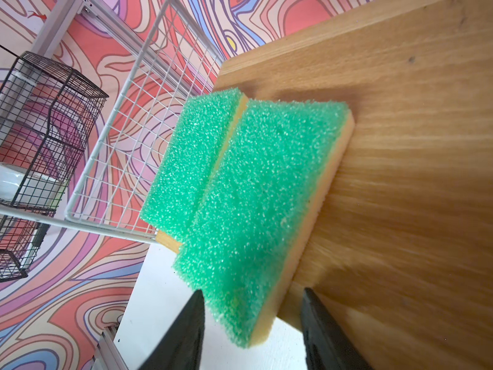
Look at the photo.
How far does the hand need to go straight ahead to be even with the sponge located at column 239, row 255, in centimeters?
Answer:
Still 1.4 cm.
